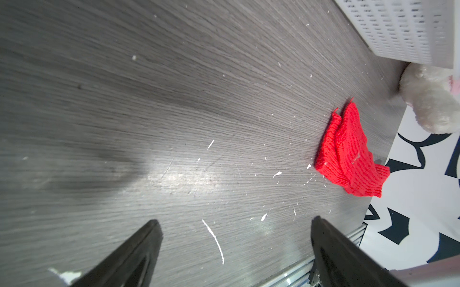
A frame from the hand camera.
If I wanted my jaws lined up with the fabric at (344, 162), how far would I slide sideways?
Answer:
Right: 20.7cm.
How much farther forward along the gripper's pointing direction is the white perforated basket at (406, 30) than the fingertips?
Answer:
17.6cm.
Would moving the gripper 10cm in its pointing direction leave it still before the fabric at (344, 162)? Reply YES or NO.
Answer:
YES.
